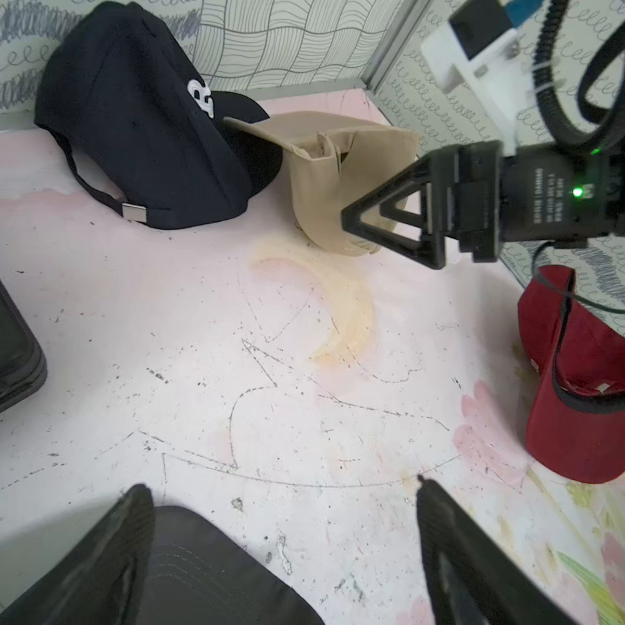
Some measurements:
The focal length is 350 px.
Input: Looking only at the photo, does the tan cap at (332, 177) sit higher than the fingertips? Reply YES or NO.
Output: YES
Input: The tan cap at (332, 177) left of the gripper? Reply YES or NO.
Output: NO
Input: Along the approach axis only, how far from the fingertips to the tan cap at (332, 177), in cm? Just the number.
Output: 24.0
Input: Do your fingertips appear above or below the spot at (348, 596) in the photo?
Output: above
